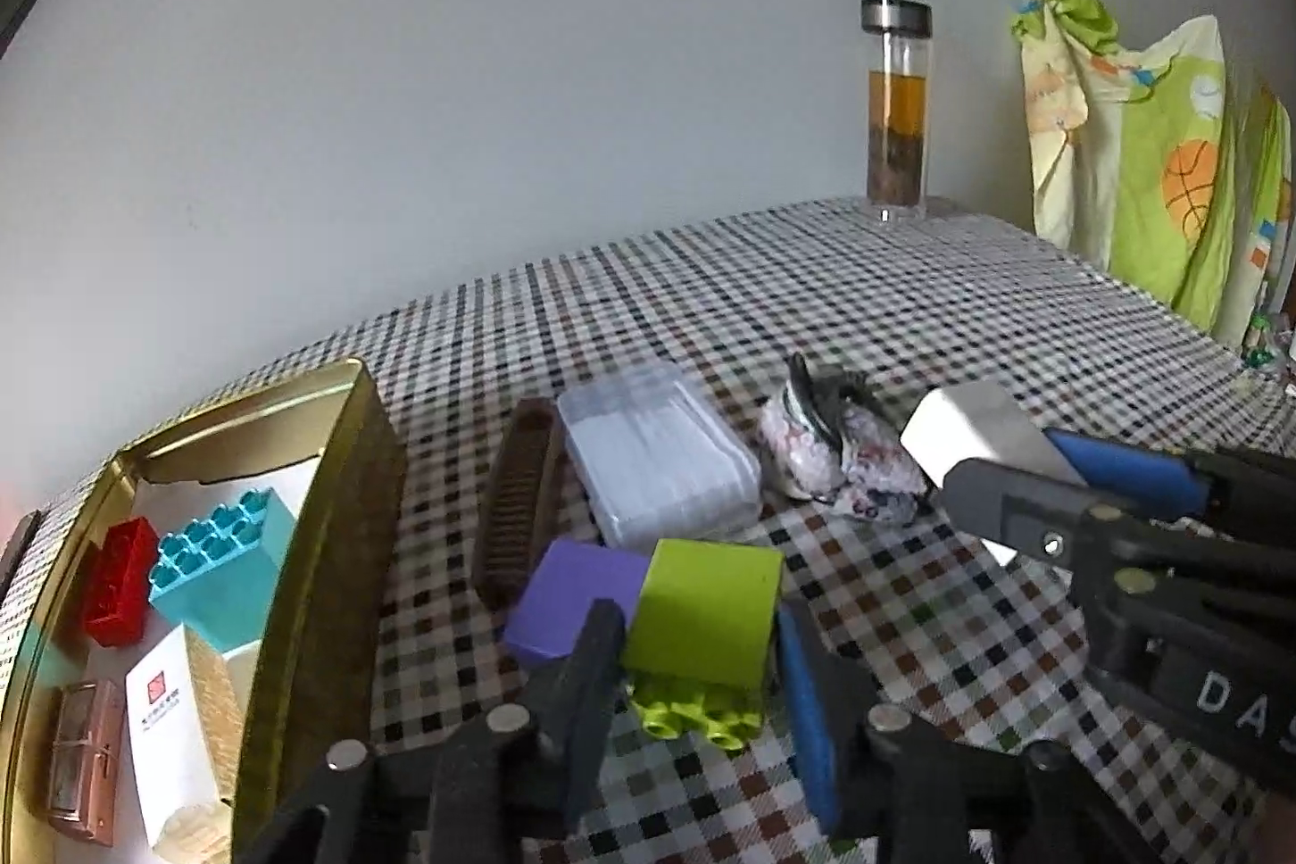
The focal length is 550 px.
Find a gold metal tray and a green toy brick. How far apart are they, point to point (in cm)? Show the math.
Gold metal tray: pixel (319, 638), depth ≈ 11.8 cm
Green toy brick: pixel (706, 606), depth ≈ 11.8 cm
Gap across the image ≈ 10.6 cm
Depth gap = 11.8 - 11.8 = 0.0 cm
Straight-line distance = sqrt(gap across the image^2 + depth gap^2) = sqrt(10.6^2 + 0.0^2) = 10.6 cm
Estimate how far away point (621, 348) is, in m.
0.281
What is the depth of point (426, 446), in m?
0.231
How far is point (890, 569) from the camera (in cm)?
16.7
